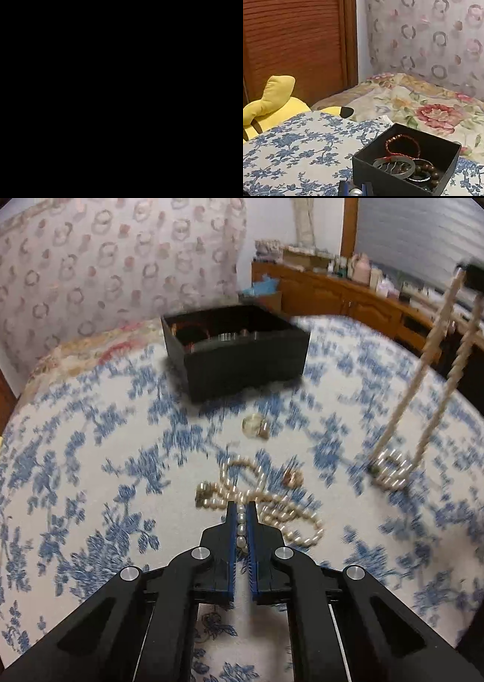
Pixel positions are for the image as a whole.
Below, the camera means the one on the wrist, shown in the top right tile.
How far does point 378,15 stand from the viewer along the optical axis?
7.337ft

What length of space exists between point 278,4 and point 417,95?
94.5cm

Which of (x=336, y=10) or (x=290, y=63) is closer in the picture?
(x=290, y=63)

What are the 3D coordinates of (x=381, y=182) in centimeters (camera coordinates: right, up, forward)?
(2.6, -11.5, 29.0)

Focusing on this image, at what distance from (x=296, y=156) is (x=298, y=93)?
2.672 feet

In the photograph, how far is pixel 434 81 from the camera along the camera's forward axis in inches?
84.82

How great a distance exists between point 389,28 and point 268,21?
152.0cm

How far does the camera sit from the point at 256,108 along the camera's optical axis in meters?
0.663

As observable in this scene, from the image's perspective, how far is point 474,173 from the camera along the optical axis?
13.67 inches

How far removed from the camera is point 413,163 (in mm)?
344

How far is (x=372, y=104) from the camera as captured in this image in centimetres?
119.1

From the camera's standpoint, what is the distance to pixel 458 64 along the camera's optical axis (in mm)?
1964

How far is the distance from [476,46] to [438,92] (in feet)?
2.641

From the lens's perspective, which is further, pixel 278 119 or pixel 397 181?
pixel 278 119

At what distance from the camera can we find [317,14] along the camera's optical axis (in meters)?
1.179

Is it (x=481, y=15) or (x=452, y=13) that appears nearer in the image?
(x=481, y=15)

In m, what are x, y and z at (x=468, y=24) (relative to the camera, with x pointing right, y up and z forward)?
(0.926, 0.687, 1.790)

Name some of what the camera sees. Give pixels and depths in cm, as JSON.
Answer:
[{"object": "yellow plush toy", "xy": [272, 106], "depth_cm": 71.4}, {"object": "open black box", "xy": [393, 191], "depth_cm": 28.1}]
